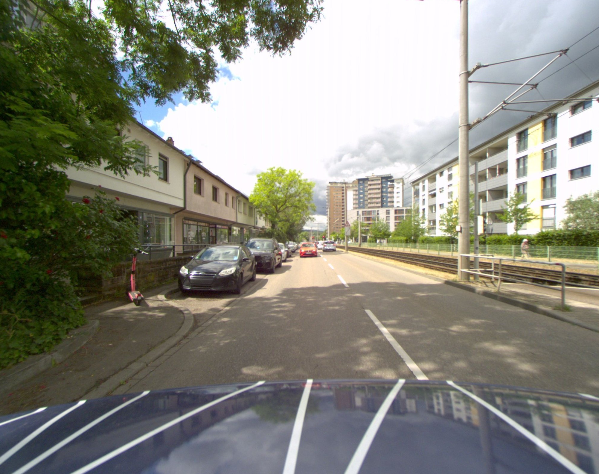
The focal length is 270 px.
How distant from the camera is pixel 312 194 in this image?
3534 centimetres

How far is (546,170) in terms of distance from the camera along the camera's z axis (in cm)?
2514

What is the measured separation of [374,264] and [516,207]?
16.3 meters

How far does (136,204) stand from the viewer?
13.9 m

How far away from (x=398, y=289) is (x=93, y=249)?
822 cm

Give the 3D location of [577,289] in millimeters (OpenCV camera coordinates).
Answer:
(9909, 1851, 9234)

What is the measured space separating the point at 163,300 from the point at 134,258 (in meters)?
3.47

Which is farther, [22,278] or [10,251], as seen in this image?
[22,278]

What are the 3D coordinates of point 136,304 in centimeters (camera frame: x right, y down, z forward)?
(-342, 142, 583)

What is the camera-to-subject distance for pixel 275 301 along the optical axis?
7.82 metres

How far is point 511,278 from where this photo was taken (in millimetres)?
11042

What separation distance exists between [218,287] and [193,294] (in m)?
0.74

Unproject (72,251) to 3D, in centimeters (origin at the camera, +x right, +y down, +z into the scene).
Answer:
(-308, 20, 384)

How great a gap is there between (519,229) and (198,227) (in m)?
27.5

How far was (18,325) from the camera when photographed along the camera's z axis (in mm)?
3573

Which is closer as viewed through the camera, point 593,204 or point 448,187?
point 593,204

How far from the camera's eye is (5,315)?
10.2 feet

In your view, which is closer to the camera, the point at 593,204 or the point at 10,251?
the point at 10,251

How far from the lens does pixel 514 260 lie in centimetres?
1644

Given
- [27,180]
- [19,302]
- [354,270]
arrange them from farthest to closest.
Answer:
[354,270] → [19,302] → [27,180]

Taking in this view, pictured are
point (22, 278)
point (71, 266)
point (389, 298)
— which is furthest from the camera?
point (389, 298)

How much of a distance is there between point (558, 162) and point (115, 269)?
1308 inches

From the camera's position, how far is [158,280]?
8799 millimetres
